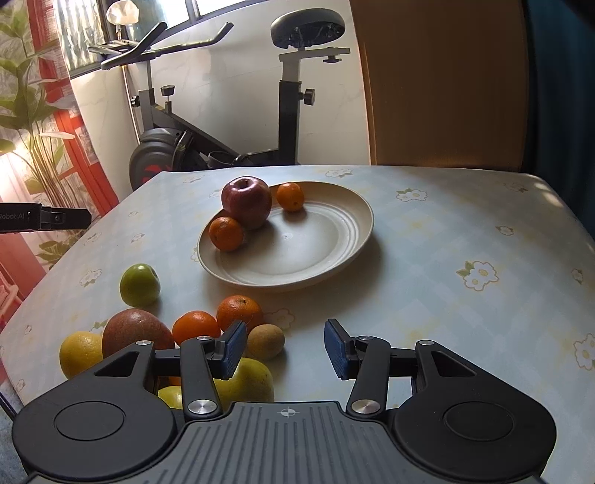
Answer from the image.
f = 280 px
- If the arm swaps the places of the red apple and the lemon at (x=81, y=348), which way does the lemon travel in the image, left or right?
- Right.
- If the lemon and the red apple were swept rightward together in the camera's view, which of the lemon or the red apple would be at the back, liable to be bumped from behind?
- The lemon.
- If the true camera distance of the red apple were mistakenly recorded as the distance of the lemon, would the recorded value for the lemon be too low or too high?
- Too high.
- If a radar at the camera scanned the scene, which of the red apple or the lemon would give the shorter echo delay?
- The lemon.
